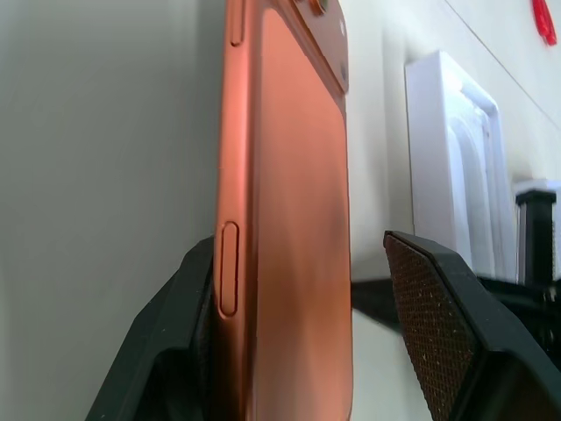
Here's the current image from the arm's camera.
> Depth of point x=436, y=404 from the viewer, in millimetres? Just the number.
70
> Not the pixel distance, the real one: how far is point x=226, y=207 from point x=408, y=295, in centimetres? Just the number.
5.3
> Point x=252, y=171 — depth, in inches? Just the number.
2.7
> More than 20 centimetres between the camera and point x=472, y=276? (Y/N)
N
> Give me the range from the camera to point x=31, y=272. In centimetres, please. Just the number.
7.7
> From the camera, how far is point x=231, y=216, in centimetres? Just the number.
6.5
